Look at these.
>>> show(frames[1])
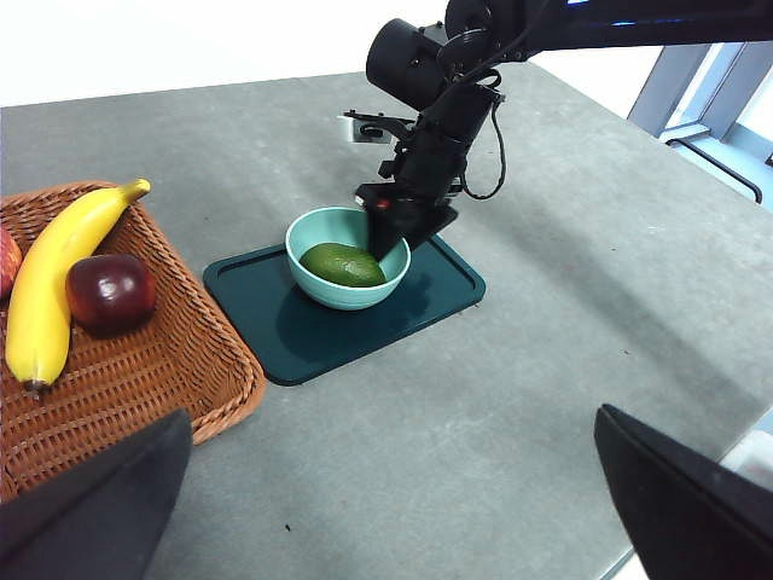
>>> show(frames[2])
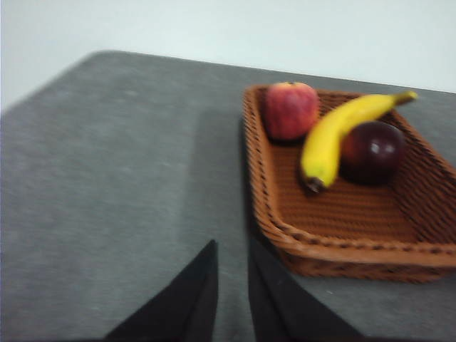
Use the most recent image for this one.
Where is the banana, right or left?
Right
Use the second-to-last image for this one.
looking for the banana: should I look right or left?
Left
